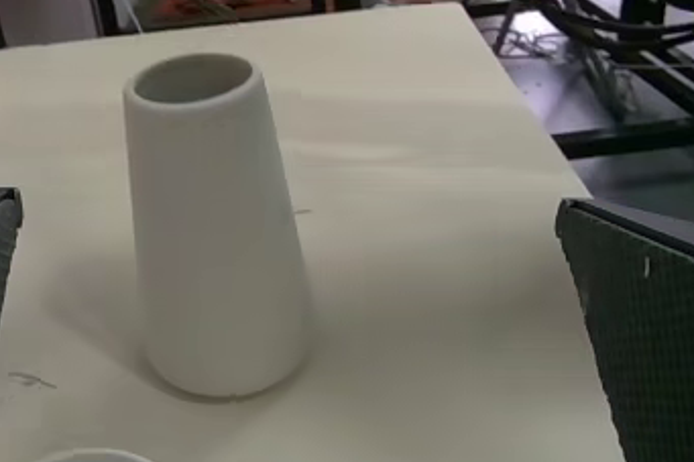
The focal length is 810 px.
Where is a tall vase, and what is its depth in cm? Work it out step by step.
Position in the image: (220, 259)
Endpoints: (203, 56), (233, 395)
Apparent size = √((233 - 203)² + (395 - 56)²) = 340 px
True size ≈ 15.0 cm
Depth = focal length · true size / apparent size = 810 · 15.0 / 340 = 35.7 cm
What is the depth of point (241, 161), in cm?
32.1
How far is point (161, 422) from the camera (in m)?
0.365
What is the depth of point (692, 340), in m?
0.075
